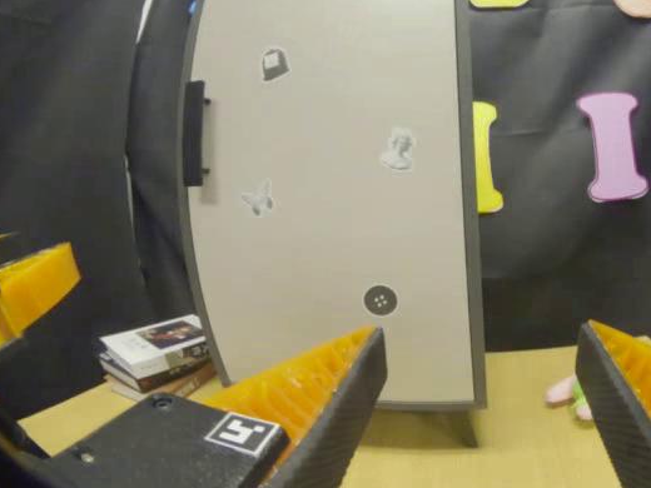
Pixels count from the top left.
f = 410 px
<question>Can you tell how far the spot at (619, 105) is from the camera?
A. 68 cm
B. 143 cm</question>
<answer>A</answer>
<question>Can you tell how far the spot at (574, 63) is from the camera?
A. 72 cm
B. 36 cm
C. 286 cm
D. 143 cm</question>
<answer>A</answer>
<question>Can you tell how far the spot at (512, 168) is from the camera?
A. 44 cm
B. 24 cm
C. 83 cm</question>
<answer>C</answer>
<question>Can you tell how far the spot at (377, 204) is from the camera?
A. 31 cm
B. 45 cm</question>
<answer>B</answer>
